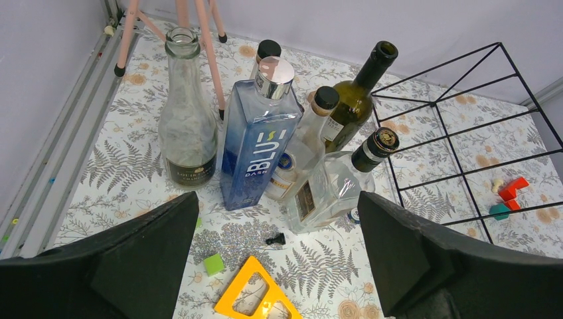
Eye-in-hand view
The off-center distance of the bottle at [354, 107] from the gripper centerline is 10.4 centimeters right.
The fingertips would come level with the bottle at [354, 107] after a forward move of 24.0 centimeters.
